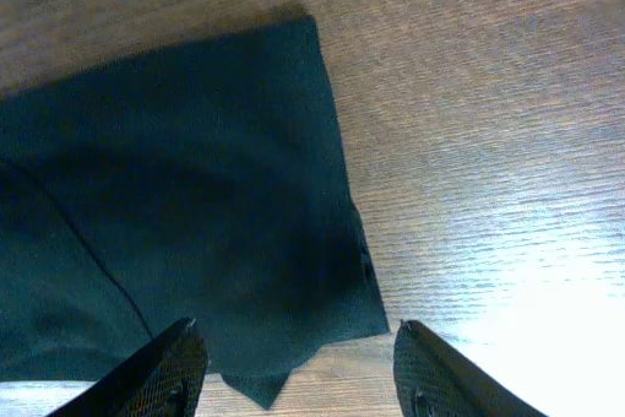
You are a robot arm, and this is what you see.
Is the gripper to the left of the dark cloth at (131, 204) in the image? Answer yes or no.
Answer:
no
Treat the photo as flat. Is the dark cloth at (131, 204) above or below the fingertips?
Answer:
above
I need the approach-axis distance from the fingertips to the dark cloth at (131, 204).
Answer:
90 mm
